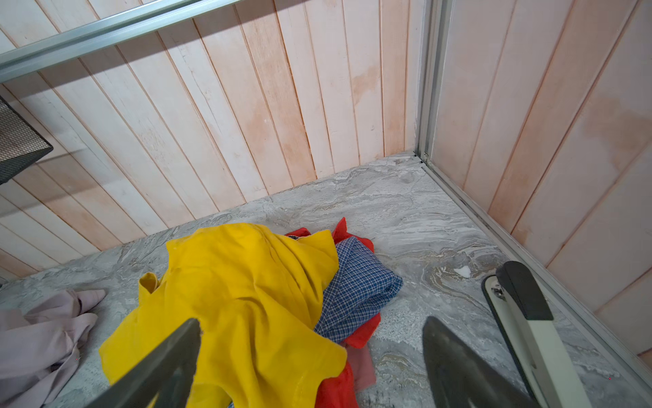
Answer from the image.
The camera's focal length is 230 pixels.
> how far is the hand from the blue checked fabric @ (x=365, y=285) at the finger tips
No need to be exact.
23cm
> What lateral offset separates the yellow garment @ (x=248, y=279) from the gripper's fingertips? No need to be exact.
left 7cm
> What is the projected distance from the fingertips to the yellow garment @ (x=248, y=279) along the approach direction? No need to be exact.
13cm
